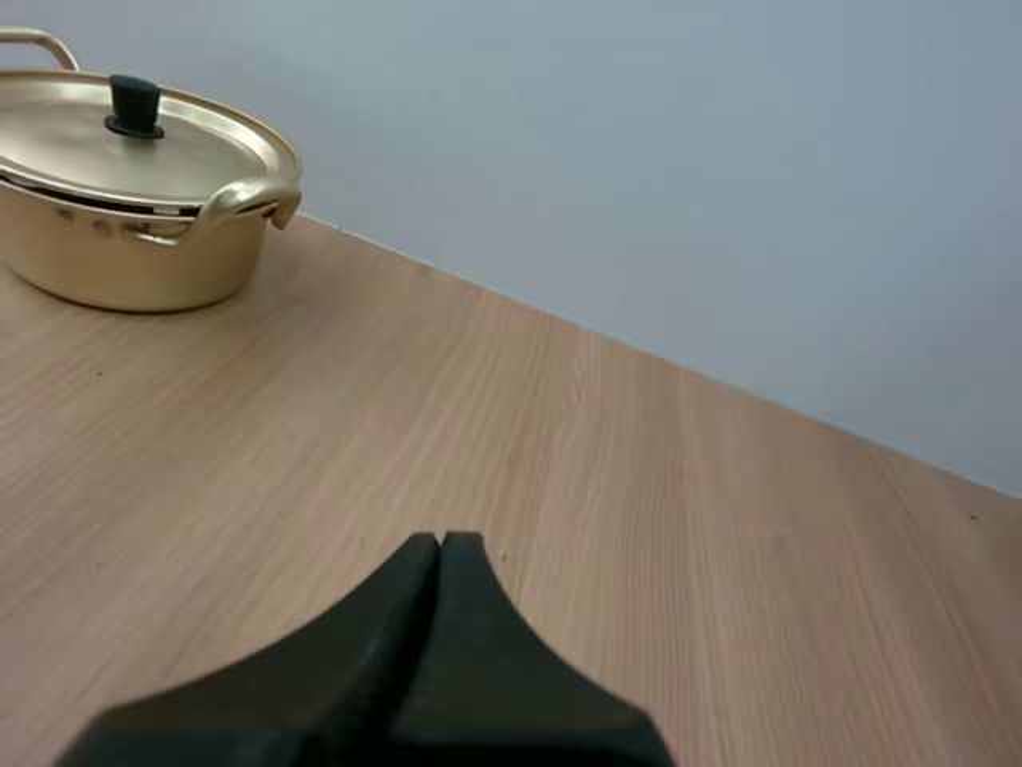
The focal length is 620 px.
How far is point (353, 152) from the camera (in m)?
0.448
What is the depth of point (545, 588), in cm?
27.7
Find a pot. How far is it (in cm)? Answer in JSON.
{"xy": [128, 238], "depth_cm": 28.6}
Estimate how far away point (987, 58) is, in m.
0.348
